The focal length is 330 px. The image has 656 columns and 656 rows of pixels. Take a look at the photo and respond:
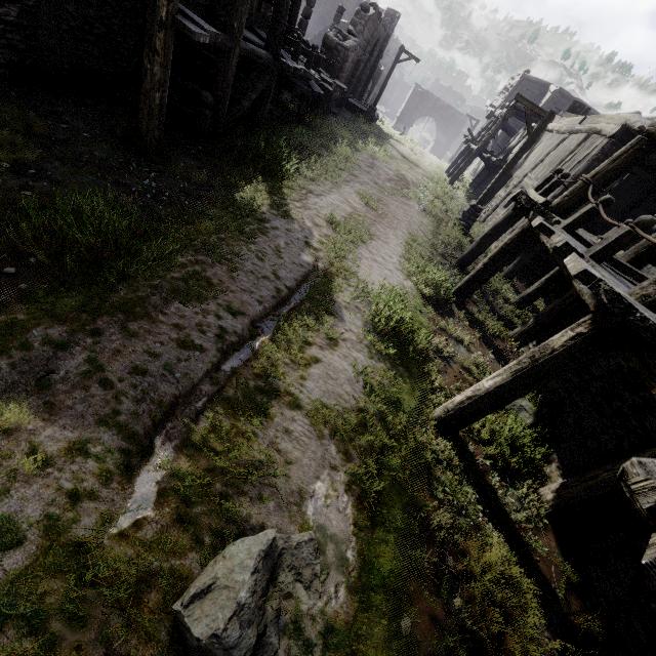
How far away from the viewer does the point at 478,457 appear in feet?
16.7

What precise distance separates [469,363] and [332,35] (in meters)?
17.5

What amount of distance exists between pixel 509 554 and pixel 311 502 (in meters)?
2.76

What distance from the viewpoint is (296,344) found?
15.3 feet

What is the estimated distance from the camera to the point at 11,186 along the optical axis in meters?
4.44

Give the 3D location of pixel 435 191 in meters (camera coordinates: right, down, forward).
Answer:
(5.25, -6.70, 16.06)

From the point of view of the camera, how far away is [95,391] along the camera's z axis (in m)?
3.03

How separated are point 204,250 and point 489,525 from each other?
5.61 m

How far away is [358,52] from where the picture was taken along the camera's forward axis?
62.7ft

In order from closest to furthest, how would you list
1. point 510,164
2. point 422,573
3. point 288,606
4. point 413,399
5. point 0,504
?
point 0,504
point 288,606
point 422,573
point 413,399
point 510,164

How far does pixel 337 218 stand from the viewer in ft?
27.8

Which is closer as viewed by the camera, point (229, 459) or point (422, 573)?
point (229, 459)

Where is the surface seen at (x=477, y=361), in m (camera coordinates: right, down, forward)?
(3.22, 0.72, 7.09)

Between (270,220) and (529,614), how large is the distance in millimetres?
6986

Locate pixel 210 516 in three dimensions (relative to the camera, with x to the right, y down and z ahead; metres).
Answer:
(-0.99, 1.59, 2.77)

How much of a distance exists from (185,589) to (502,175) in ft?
49.1

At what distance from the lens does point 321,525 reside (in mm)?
3119

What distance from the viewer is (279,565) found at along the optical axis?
2.70m

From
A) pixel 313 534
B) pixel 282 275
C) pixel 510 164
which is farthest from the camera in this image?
pixel 510 164

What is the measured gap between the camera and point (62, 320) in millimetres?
3369

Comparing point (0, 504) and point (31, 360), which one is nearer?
point (0, 504)

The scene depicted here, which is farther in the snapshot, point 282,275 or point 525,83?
point 525,83

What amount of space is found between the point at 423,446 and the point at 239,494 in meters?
2.80
